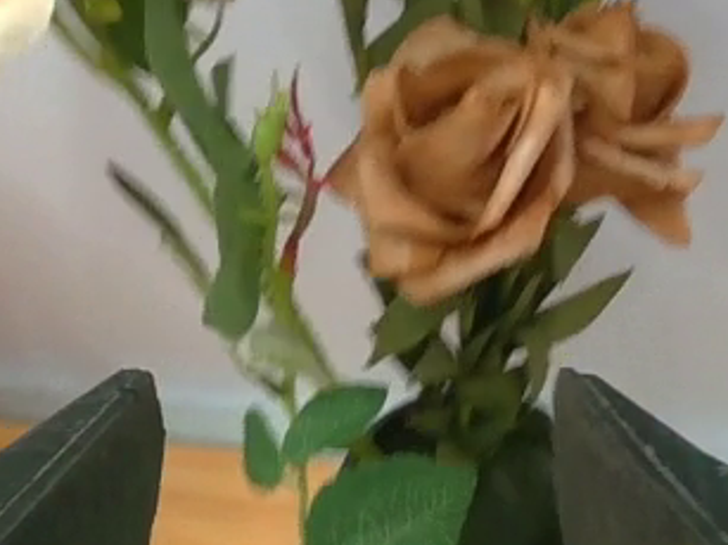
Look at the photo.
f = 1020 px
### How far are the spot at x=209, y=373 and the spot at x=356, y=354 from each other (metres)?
0.098 m.

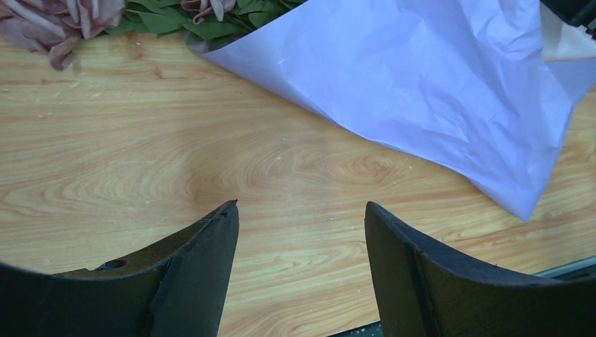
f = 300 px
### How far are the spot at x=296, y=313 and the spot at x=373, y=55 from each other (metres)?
0.243 m.

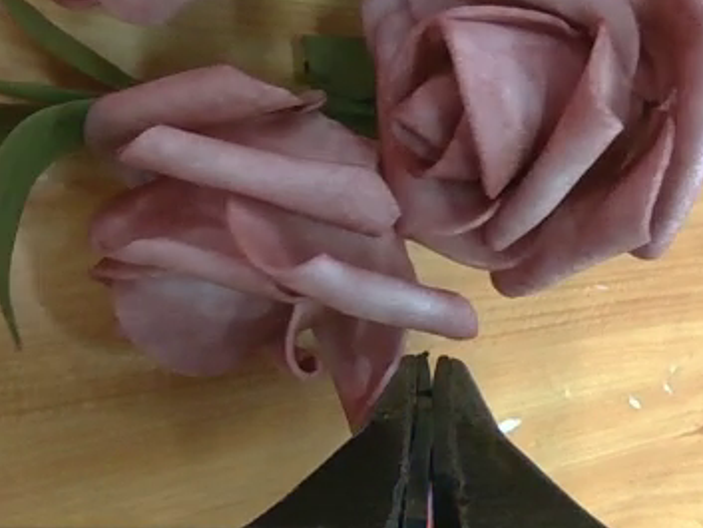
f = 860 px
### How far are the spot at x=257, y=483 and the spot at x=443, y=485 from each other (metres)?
0.064 m.

